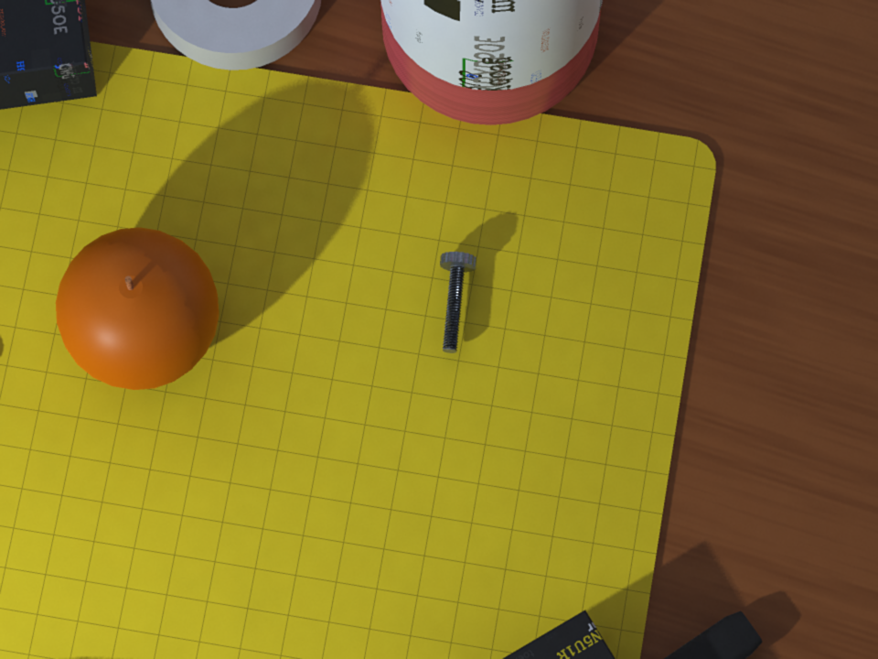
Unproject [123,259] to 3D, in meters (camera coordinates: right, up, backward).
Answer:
(-0.120, 0.027, -1.253)

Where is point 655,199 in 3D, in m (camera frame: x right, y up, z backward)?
(0.086, 0.052, -1.319)

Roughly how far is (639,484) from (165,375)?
0.189 metres

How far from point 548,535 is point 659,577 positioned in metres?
0.046

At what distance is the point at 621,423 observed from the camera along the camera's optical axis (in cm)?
129.3

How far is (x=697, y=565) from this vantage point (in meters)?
1.279

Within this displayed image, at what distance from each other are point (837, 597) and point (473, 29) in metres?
0.262

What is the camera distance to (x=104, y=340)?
49.19 inches

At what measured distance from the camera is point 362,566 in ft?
4.190

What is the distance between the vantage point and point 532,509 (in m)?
1.283

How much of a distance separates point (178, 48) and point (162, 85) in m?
0.017

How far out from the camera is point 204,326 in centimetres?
126.1

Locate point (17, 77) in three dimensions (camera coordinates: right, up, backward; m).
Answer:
(-0.166, 0.099, -1.298)

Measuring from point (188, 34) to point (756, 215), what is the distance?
0.782 feet

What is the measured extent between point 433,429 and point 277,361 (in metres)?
0.067

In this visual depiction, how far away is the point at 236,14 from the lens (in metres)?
1.321

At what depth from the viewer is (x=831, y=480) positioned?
1288 mm

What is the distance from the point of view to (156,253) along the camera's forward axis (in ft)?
4.120
